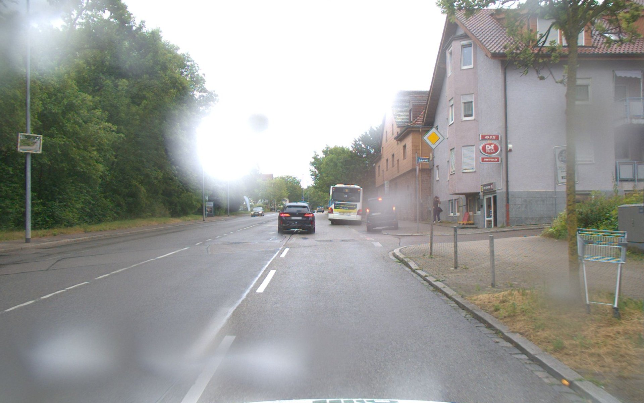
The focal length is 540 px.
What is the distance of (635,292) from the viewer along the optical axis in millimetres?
8242

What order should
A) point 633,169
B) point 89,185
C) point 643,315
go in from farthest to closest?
point 89,185 → point 633,169 → point 643,315

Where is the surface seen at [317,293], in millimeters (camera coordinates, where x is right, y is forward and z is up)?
(-161, 8847, -1486)

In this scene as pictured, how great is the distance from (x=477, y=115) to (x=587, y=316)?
82.5ft

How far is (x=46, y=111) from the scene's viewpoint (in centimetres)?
2705

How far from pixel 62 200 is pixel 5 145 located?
7.12 m

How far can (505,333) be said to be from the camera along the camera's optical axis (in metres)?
6.36

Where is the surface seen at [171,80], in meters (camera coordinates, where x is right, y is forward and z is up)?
(-12.33, 42.82, 8.87)

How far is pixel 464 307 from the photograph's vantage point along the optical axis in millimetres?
7966

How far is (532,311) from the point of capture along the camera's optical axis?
6735mm

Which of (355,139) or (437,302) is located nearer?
(437,302)

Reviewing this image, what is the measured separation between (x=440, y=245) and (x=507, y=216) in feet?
34.8

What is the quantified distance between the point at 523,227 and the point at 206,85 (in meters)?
53.2

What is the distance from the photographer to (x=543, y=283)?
877 centimetres

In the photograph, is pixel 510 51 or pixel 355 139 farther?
pixel 355 139

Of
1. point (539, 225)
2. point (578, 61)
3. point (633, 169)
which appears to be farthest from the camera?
point (633, 169)

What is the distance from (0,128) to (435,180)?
2813cm

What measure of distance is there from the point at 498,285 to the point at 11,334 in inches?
288

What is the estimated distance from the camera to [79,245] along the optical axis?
20688mm

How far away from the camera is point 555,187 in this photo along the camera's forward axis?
26.4 meters

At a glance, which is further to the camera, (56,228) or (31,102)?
(56,228)

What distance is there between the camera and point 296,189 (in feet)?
87.2

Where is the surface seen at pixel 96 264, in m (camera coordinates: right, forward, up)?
(-5.64, 13.24, -1.54)
